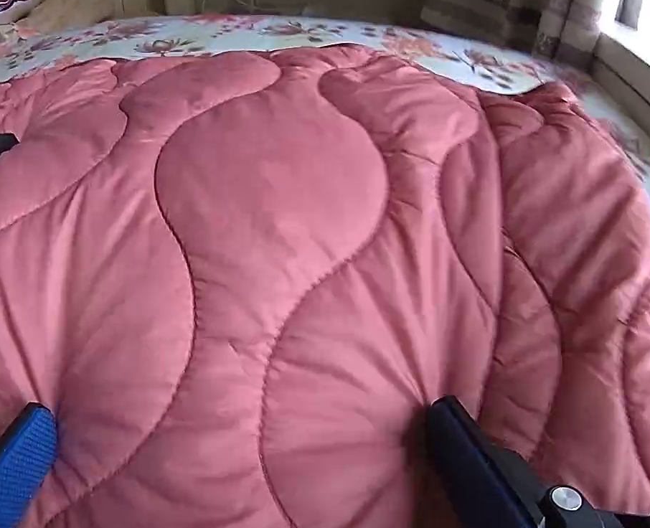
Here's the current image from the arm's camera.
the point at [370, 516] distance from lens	0.092 meters
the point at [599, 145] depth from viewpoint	0.167 meters
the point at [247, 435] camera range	0.096 meters
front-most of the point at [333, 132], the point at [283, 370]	The point at [283, 370]
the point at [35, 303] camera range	0.105 meters
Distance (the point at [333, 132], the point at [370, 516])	0.128 meters
